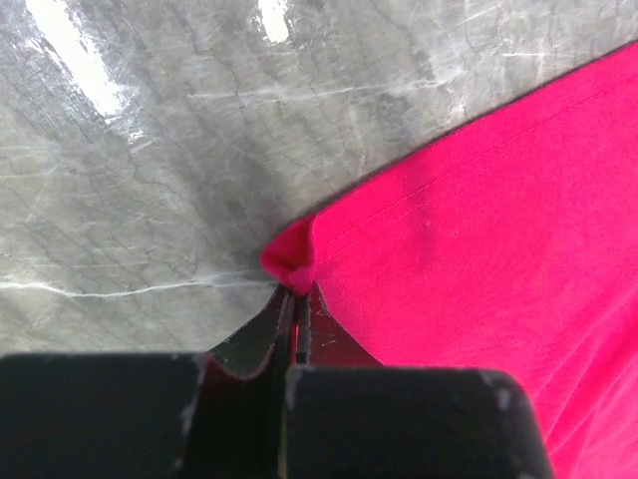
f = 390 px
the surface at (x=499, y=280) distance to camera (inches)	6.9
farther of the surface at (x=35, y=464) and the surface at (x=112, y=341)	surface at (x=112, y=341)
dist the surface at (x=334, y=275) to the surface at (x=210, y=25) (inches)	3.6
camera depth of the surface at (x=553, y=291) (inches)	7.4
